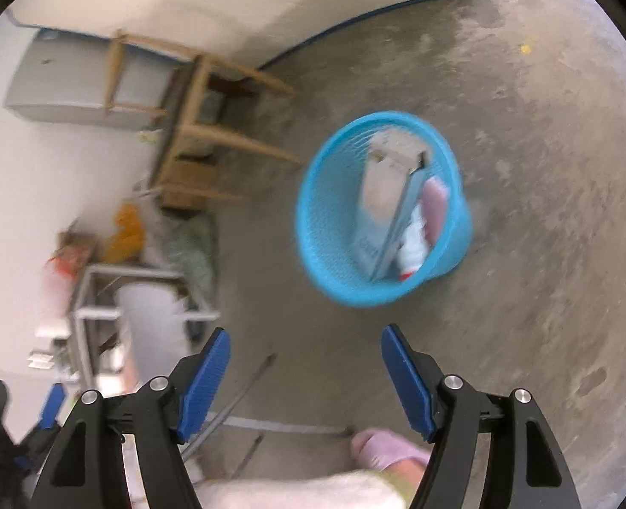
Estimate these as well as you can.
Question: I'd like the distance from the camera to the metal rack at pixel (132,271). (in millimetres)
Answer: 1306 millimetres

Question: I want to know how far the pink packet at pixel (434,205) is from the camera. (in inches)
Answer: 15.2 inches

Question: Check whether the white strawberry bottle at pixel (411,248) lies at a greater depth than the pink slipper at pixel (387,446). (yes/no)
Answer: no

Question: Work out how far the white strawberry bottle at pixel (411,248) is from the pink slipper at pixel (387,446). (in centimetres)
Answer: 41.9 centimetres

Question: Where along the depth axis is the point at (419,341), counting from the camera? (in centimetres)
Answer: 45.8 centimetres

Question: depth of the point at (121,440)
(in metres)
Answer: 0.051 metres

